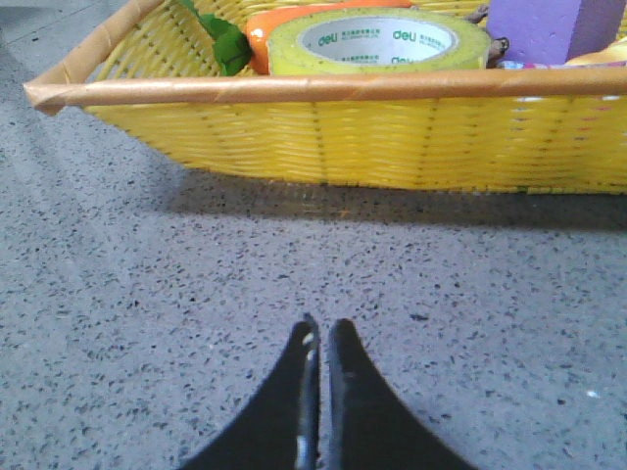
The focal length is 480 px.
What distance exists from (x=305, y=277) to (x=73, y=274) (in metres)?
0.096

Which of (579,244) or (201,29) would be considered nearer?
(579,244)

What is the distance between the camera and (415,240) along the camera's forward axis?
8.18 inches

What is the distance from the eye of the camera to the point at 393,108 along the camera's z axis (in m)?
0.178

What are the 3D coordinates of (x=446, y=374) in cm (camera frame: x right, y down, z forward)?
(4.2, 4.8, 15.6)

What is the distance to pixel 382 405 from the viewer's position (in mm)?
78

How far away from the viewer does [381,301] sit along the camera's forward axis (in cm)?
18.1

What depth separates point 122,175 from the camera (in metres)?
0.261

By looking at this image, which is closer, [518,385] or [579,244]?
[518,385]

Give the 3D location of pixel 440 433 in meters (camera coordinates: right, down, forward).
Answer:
(0.036, 0.061, 0.141)

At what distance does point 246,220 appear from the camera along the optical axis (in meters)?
0.224

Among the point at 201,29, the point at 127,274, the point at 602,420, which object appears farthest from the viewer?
the point at 201,29

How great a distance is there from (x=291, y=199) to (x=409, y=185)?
0.189ft

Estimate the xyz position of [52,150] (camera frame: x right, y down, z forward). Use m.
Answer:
(-0.157, -0.044, 0.287)

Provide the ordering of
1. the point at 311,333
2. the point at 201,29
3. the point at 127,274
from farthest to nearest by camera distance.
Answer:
the point at 201,29
the point at 127,274
the point at 311,333

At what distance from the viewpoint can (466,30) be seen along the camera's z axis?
9.54 inches

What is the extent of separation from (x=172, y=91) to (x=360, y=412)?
0.478 ft

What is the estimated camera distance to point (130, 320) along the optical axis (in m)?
0.180

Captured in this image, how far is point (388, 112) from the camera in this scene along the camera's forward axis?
180 mm

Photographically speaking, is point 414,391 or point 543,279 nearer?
point 414,391

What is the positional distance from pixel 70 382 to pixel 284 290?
79mm

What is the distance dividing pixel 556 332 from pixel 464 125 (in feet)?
0.265
